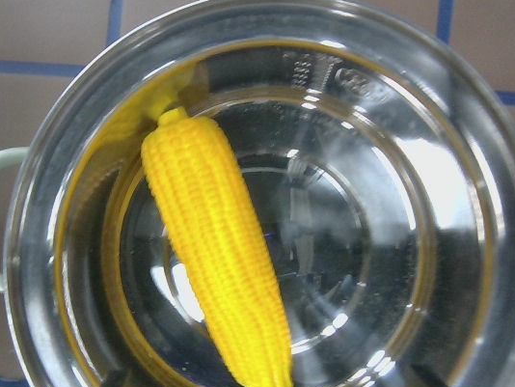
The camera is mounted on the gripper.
Input: Compute the x-y correction (gripper frame, no approach) needed to point the gripper at the pot seen at column 383, row 159. A rough figure will do.
Output: right by 8 centimetres and up by 8 centimetres
Input: How much further along its pointing direction must the tool tip go to reach the level of the corn seen at column 199, row 190? A rough figure will do.
Output: 8 centimetres
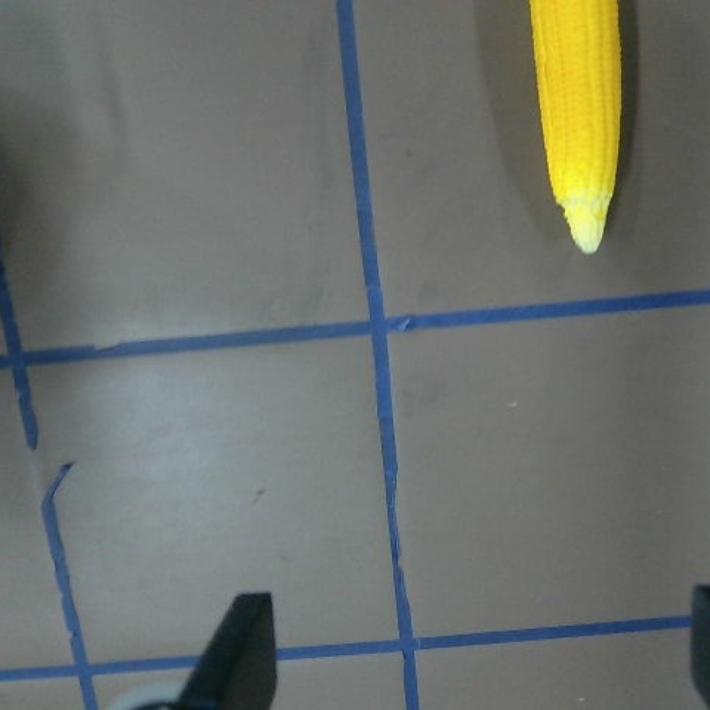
Input: Compute the x-y correction (gripper frame, no approach) needed to point the gripper at the corn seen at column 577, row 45. A rough figure will do.
Output: right by 7 centimetres and up by 21 centimetres
Input: How much further along its pointing direction must the tool tip go to reach the level of the corn? A rough figure will do.
Output: 25 centimetres
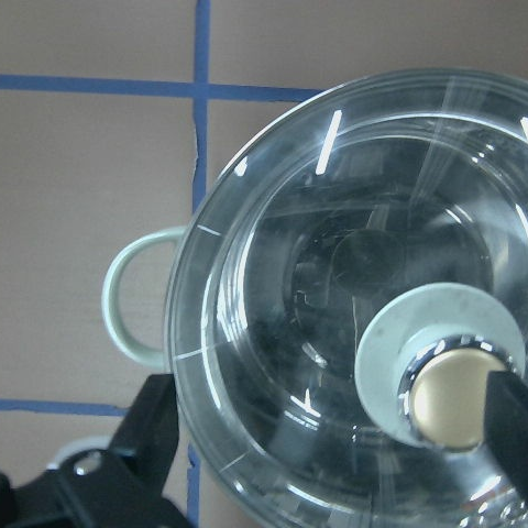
Input: Compute the x-y correction (gripper frame, no approach) needed to point the gripper at the pot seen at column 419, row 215. A rough figure will do.
Output: right by 7 centimetres and up by 3 centimetres
Input: How much further along its pointing direction must the tool tip go to reach the level of the pot? A rough figure will do.
Output: 19 centimetres
